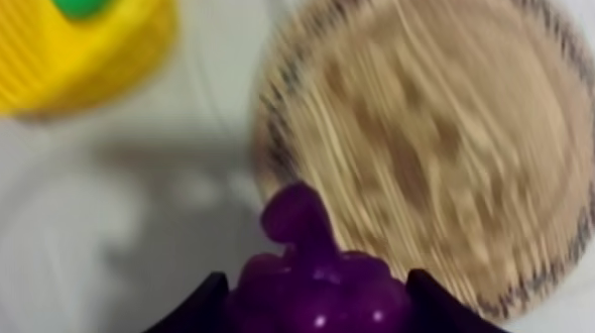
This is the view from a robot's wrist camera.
Operator: How far is it from point x=77, y=195 over to point x=114, y=196?
(a) 4 cm
(b) 6 cm
Robot: (a) 4 cm
Operator: How far is point x=328, y=66 from me, looking through this camera?
(a) 33 cm
(b) 15 cm
Robot: (a) 33 cm
Operator: What's the depth of point x=239, y=54 in this frame?
(a) 68 cm
(b) 136 cm
(c) 271 cm
(d) 34 cm
Robot: (d) 34 cm
Operator: Straight-line distance, point x=239, y=54 to point x=177, y=31?
(a) 7 cm
(b) 3 cm
(c) 1 cm
Robot: (a) 7 cm
Operator: how far is point x=387, y=66 from point x=328, y=66 in real life
(a) 3 cm
(b) 11 cm
(c) 5 cm
Robot: (c) 5 cm
